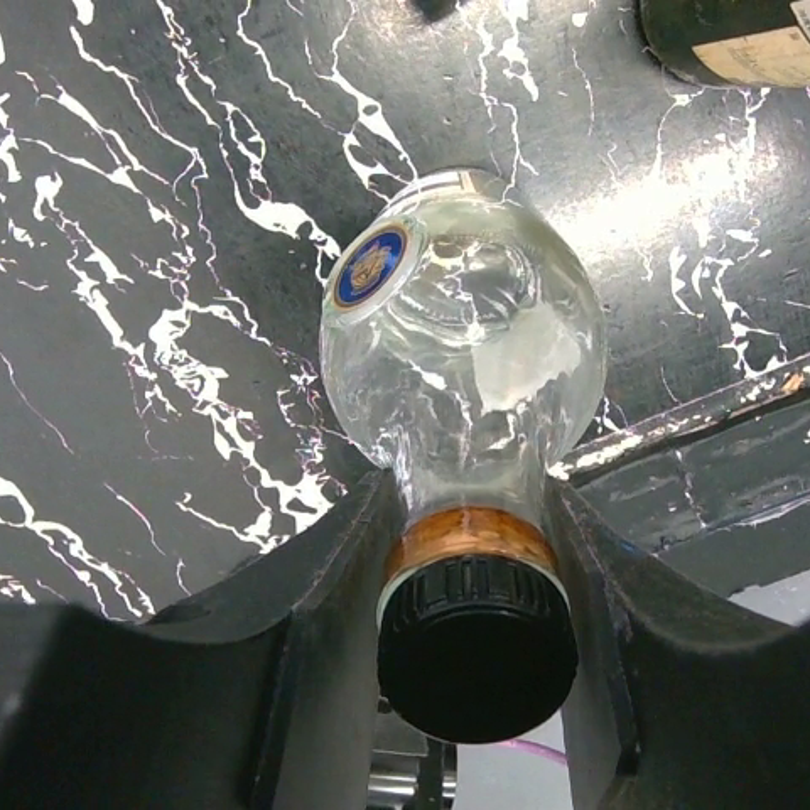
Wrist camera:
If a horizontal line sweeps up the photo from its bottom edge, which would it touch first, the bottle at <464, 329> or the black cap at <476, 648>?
The black cap

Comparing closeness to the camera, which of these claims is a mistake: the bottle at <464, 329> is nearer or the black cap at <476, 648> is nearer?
The bottle is nearer

